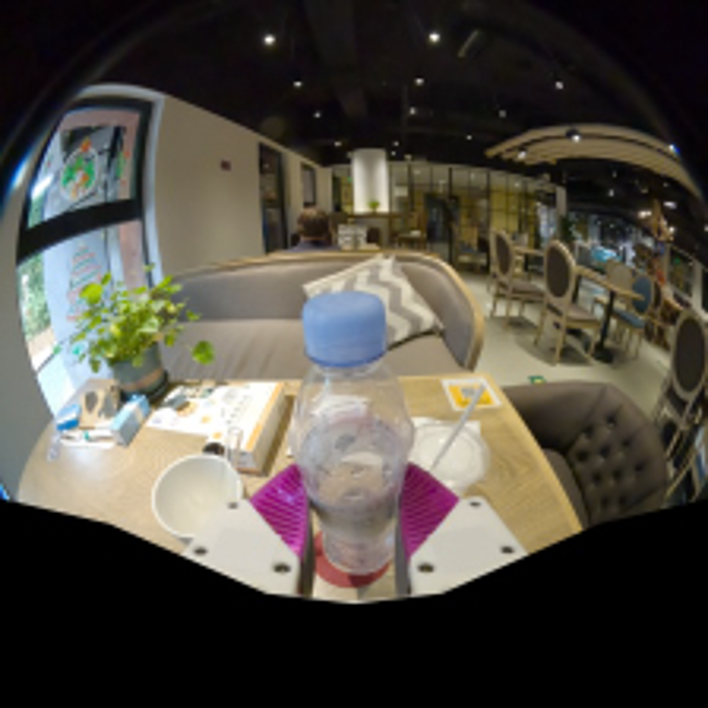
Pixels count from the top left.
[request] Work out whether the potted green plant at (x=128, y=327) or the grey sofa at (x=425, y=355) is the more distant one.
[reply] The grey sofa
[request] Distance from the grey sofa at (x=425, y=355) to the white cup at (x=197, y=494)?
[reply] 0.955 m
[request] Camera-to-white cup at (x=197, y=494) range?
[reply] 0.207 m
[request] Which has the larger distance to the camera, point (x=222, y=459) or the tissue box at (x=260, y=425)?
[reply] The tissue box at (x=260, y=425)
